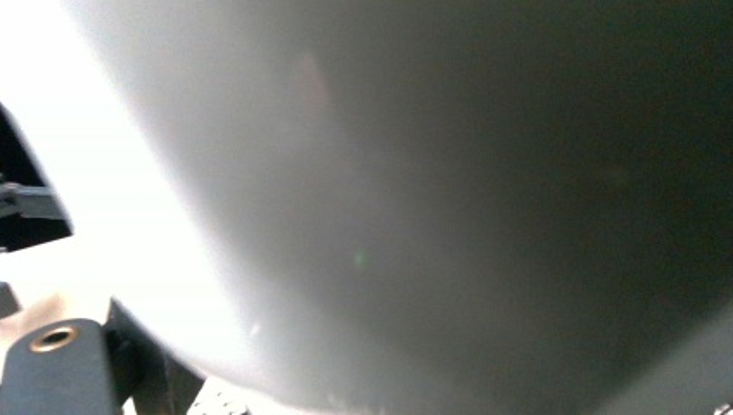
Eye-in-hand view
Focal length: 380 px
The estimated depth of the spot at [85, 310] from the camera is 314 millimetres.
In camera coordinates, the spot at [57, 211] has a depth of 301 millimetres.
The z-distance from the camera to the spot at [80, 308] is 316 millimetres.
